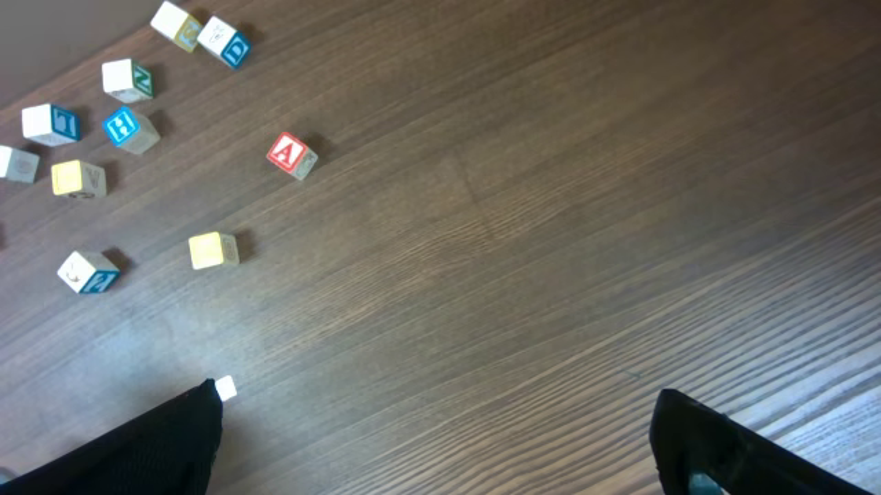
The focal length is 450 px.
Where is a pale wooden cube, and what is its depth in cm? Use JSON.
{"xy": [77, 178], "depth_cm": 42.9}
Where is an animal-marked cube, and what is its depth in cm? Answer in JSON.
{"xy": [87, 272], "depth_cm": 41.9}
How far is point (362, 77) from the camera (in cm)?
44.9
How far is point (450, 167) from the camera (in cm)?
43.2
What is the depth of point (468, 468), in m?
0.401
